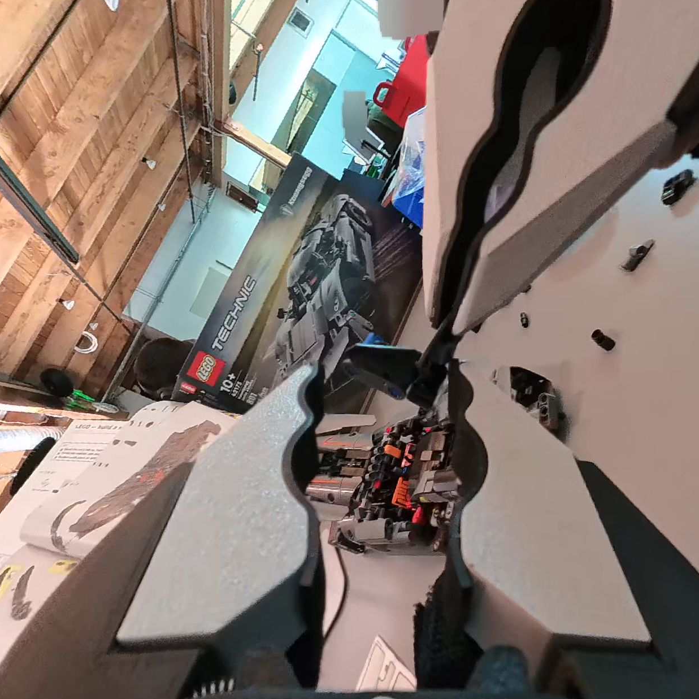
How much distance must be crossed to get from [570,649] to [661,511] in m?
0.173

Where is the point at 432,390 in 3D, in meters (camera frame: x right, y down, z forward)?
(0.027, 0.014, 0.140)

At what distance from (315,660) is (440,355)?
40.2 cm

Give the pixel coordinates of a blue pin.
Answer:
[373, 339]

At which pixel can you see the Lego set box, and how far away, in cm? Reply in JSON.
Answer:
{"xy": [291, 293], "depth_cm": 72.1}

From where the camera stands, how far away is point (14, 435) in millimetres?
4672

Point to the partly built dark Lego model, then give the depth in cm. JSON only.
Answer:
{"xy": [385, 481], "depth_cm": 37.6}

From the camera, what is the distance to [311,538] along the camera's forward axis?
73 mm

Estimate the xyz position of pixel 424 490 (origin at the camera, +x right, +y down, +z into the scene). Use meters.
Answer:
(0.050, 0.095, 0.284)

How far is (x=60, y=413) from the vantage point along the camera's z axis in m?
4.674

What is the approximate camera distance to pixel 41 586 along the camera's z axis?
0.464m

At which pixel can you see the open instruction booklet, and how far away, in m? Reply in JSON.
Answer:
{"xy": [91, 504], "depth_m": 0.504}

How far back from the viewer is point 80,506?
0.514 m

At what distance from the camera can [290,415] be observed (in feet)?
0.350

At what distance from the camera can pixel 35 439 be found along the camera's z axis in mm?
5139

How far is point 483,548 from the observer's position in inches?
2.69
